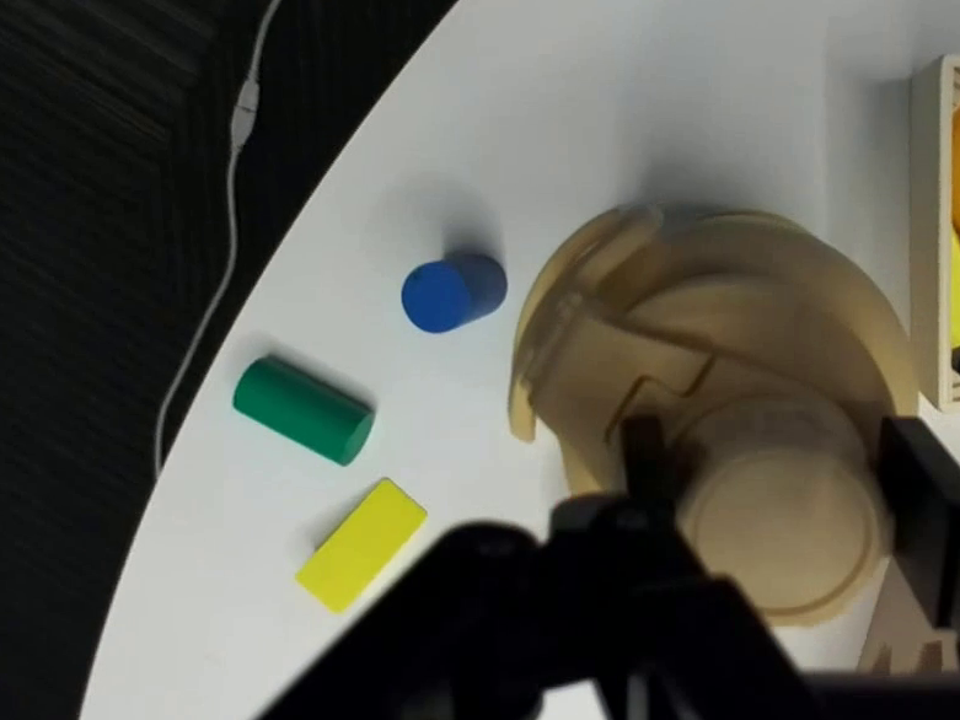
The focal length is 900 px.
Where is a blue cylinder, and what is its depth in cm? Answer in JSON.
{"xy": [452, 293], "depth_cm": 38.3}
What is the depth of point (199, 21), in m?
1.331
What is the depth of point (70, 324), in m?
1.461
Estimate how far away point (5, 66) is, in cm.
140.6
